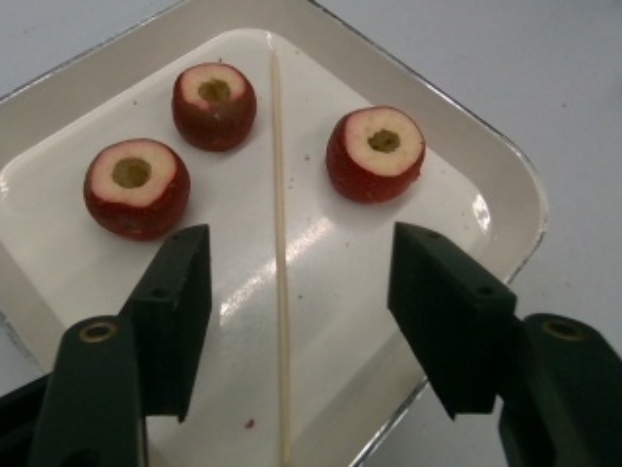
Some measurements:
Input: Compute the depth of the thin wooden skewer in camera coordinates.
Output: 6.8 in
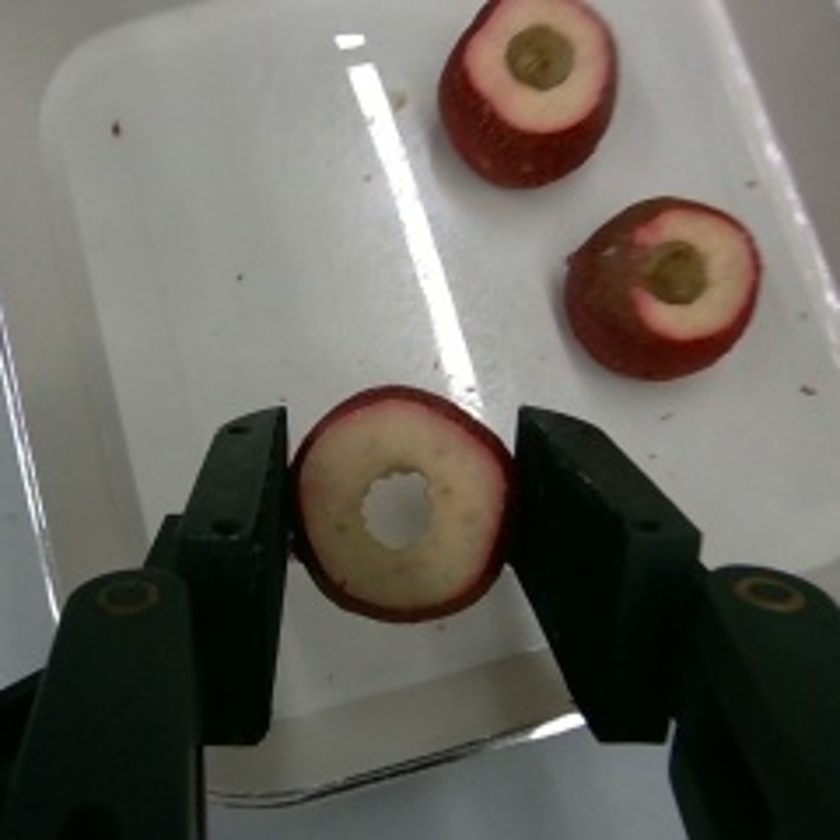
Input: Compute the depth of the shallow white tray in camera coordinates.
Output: 5.5 in
